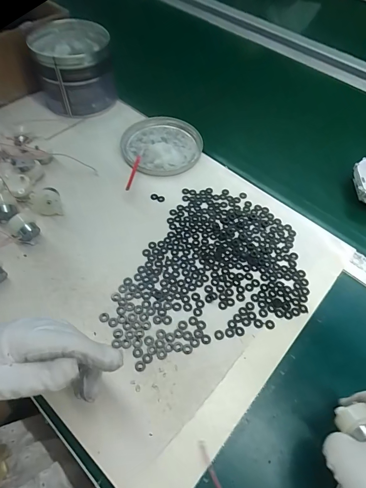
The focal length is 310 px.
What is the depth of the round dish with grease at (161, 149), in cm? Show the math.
Edge pixels: (119, 146), (203, 146)
Actual size: about 13.7 cm
Apparent size = 203 - 119 = 84 px
Distance from the camera = focal length * actual size / apparent size = 310 * 13.7 / 84 = 50.6 cm
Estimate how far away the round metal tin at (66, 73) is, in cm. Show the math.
Edge pixels: (71, 18), (71, 117)
Actual size: about 17.1 cm
Apparent size = 117 - 18 = 99 px
Distance from the camera = focal length * actual size / apparent size = 310 * 17.1 / 99 = 53.5 cm
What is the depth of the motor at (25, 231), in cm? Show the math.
Edge pixels: (10, 218), (36, 238)
Actual size: about 4.1 cm
Apparent size = sqrt((36 - 10)^2 + (238 - 218)^2) = 33 px
Distance from the camera = focal length * actual size / apparent size = 310 * 4.1 / 33 = 38.5 cm
